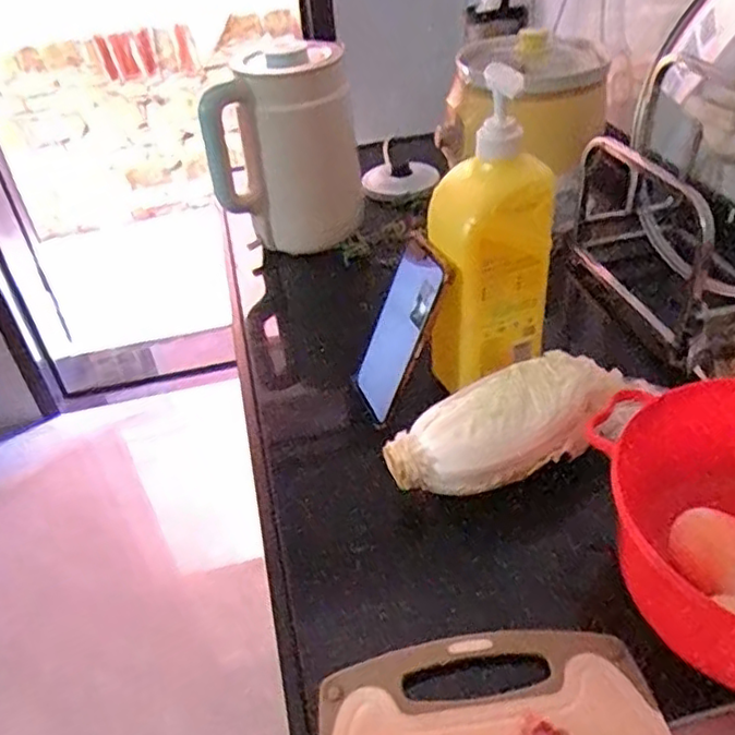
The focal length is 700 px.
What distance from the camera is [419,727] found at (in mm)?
416

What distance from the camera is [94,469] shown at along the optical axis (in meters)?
1.704

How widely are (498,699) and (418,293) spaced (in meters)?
0.312

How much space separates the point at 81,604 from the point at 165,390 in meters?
0.634

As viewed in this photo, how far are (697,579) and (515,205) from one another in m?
0.285

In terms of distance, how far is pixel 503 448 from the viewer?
0.516 metres

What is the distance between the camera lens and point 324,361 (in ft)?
3.253

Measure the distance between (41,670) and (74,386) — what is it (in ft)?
3.124

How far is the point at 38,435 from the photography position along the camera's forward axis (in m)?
1.858

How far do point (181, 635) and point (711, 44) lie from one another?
1.391 meters

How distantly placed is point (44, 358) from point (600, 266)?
173.5cm

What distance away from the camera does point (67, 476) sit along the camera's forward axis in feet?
5.565

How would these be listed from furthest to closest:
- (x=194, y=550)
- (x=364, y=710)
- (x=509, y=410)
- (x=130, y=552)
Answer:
(x=194, y=550) > (x=130, y=552) > (x=509, y=410) > (x=364, y=710)

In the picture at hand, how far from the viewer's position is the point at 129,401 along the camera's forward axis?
1956 millimetres

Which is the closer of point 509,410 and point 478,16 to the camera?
point 509,410

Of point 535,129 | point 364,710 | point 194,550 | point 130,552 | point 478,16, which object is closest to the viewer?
point 364,710

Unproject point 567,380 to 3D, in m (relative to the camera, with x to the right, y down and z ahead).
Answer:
(0.154, 0.010, 0.537)

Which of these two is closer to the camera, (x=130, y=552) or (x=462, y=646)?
(x=462, y=646)

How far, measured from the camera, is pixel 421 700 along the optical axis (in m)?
0.431

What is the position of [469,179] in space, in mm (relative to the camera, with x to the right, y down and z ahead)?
(80, -147, 546)

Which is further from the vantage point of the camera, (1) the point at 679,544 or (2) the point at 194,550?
(2) the point at 194,550

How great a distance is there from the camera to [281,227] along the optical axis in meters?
0.887

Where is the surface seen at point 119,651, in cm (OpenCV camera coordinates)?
(-51.5, 59.0, 145.1)
